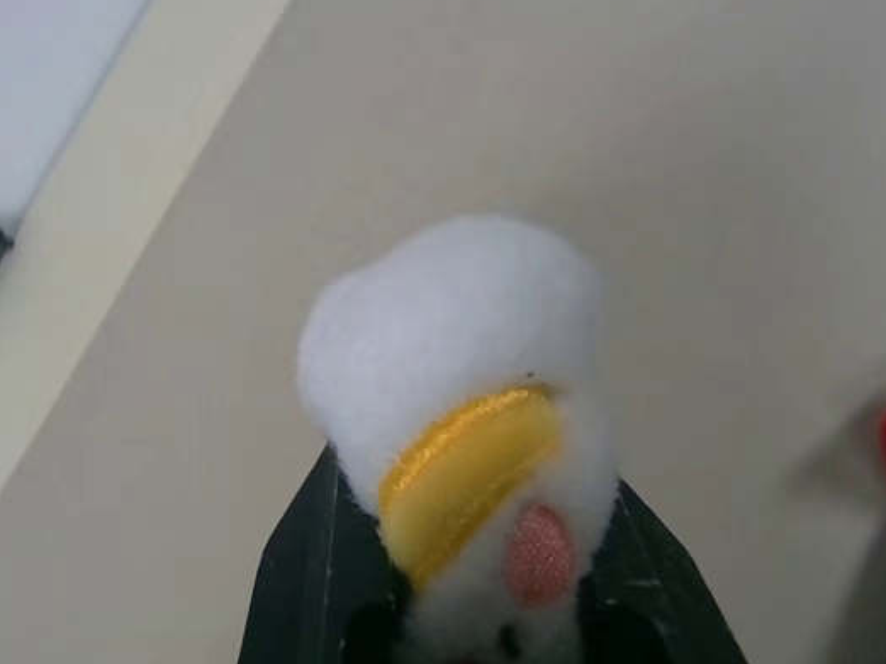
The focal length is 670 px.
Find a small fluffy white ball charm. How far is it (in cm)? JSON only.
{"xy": [447, 376], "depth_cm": 6.3}
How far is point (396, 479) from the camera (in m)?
0.062
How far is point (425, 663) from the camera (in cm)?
6.4
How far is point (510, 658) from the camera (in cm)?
6.4
